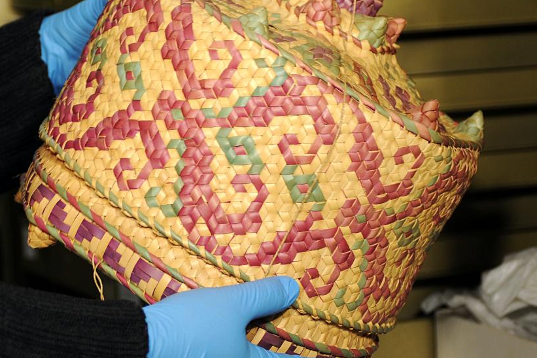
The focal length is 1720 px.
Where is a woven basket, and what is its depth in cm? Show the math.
Position in the image: (254, 148)
Edges: (78, 64), (437, 233)
Size in the image = sqrt((437 - 78)^2 + (233 - 64)^2) = 397 px
Physical size: about 33.4 cm
Distance = focal length * physical size / size in the image = 1720 * 33.4 / 397 = 144.7 cm
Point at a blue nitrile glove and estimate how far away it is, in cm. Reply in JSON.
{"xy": [218, 350], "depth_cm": 147.7}
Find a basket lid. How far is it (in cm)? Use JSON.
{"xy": [324, 25], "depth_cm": 151.1}
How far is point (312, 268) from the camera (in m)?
1.457
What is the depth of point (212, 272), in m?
1.454
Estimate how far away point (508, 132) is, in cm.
207.7
